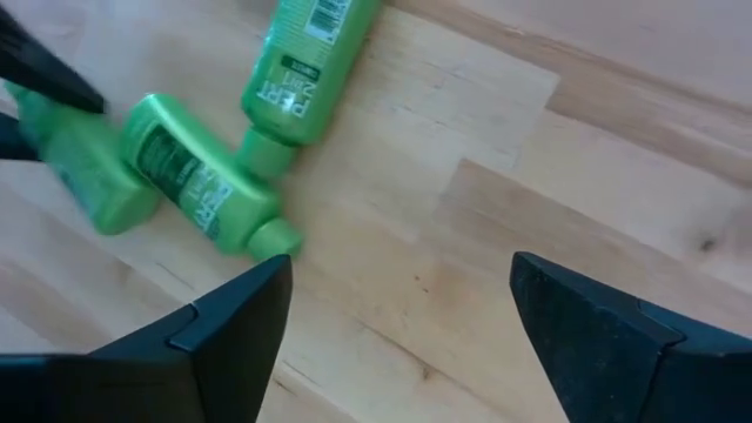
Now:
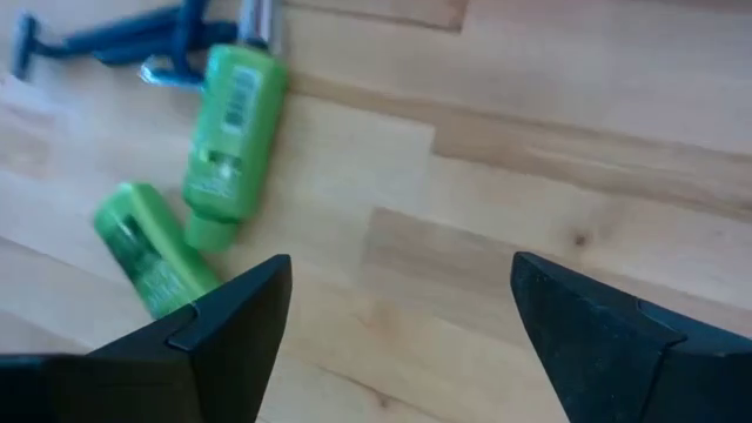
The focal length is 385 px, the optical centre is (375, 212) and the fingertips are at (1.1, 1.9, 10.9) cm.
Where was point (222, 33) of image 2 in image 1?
out of view
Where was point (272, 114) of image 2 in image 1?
[363, 27]
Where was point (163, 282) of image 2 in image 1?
[213, 190]
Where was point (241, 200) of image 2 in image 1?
[310, 121]
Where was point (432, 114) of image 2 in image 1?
[560, 61]
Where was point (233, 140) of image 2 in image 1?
[316, 46]
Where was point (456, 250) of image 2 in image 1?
[548, 227]
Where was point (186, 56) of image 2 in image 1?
out of view
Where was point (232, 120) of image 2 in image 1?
[319, 22]
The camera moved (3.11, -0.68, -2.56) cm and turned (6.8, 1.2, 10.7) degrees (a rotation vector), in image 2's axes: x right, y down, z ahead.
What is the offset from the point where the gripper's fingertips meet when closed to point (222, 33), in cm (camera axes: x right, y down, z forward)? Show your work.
Same point in image 1: out of view, so can't triangulate
Depth ≈ 20.0 cm
Right of the camera = (x − centre x) × depth / focal length = (222 − 375) × 20.0 / 385 = -7.9 cm
Down from the camera = (y − centre y) × depth / focal length = (33 − 212) × 20.0 / 385 = -9.3 cm
Offset = (right, down, depth) − fingertips = (-7.9, -9.3, 20.0) − (1.1, 1.9, 10.9) = (-9.0, -11.2, 9.1) cm
Is that point where the fingertips would close? no
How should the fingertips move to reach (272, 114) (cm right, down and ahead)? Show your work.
Same point in image 1: (363, 27)
Lens distortion: small
Corrected for the turn = (363, 27) rotated by (-6.8, -1.2, -10.7) degrees = (327, 86)
Shift in x = 327 − 272 = 55 px
Pixels from centre = 327 − 375 = -48 px
Depth = (focal length × move right − pixels from centre × move ahead) / shift = (385 × 3.11 − (-48) × (-2.56)) / 55 = (1197.35 − 122.88) / 55 = 1074.47 / 55 = 19.5 cm
Right of the camera = (x − centre x) × depth / focal length = (272 − 375) × 19.5 / 385 = -5.2 cm
Down from the camera = (y − centre y) × depth / focal length = (114 − 212) × 19.5 / 385 = -5.0 cm
Offset = (right, down, depth) − fingertips = (-5.2, -5.0, 19.5) − (1.1, 1.9, 10.9) = (-6.3, -6.9, 8.6) cm
Is that point where the fingertips would close? no
